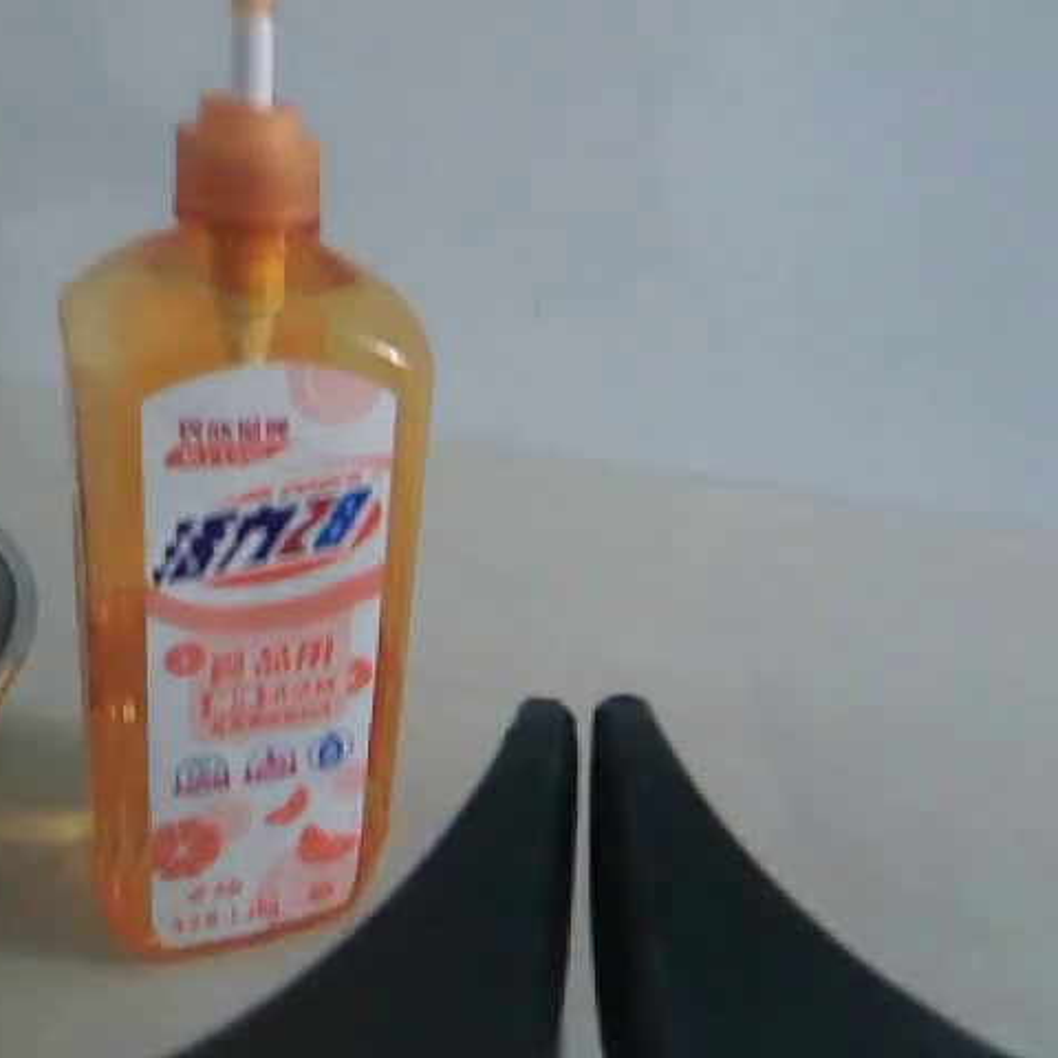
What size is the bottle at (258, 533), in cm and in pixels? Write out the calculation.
True span ≈ 24.6 cm
Endpoints: (231, 95), (283, 936)
Span in pixels = √((283 − 231)² + (936 − 95)²) = 843 px
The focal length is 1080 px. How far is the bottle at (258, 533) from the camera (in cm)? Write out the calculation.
Depth = focal length × true span ÷ span in pixels = 1080 × 24.6 ÷ 843 = 31.5 cm
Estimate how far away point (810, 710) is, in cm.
50.1
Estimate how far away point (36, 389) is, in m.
0.67
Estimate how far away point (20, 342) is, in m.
0.66
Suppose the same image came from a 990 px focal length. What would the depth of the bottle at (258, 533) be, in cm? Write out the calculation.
Depth = focal length × true span ÷ span in pixels = 990 × 24.6 ÷ 843 = 28.9 cm
